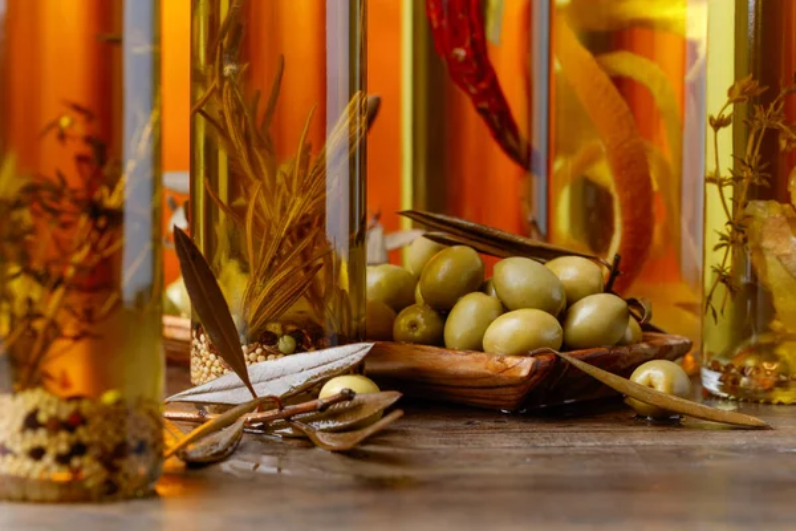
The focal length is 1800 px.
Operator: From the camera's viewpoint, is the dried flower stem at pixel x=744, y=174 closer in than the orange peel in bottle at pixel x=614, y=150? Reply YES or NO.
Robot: YES
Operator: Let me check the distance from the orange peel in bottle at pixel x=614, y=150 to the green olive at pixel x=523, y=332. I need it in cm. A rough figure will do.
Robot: 15
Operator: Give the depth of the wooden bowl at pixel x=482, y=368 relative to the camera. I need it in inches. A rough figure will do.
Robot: 21
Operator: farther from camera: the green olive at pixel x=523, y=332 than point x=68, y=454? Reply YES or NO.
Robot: YES
